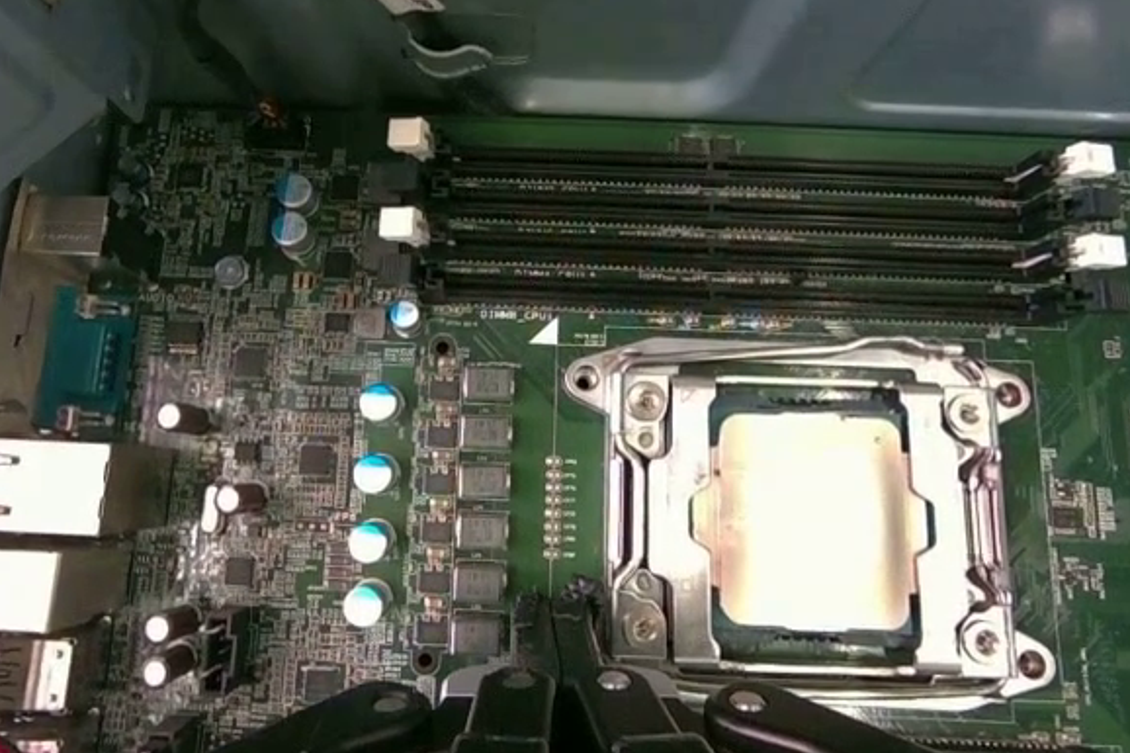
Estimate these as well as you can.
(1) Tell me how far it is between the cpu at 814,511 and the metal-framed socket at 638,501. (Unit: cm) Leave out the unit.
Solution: 3.6
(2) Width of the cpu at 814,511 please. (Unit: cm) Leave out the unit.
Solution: 5.0
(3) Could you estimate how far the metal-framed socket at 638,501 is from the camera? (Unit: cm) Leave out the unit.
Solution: 16.4
